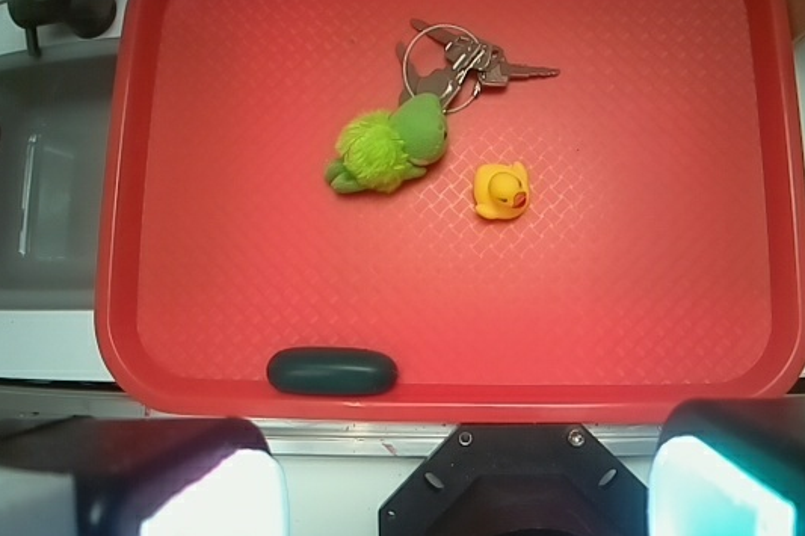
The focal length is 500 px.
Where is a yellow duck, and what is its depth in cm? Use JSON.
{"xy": [499, 184], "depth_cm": 27.1}
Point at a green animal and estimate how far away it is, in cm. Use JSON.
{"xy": [385, 148], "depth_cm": 26.5}
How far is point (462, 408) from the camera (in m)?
0.273
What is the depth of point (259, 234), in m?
0.298
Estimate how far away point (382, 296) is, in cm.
29.2
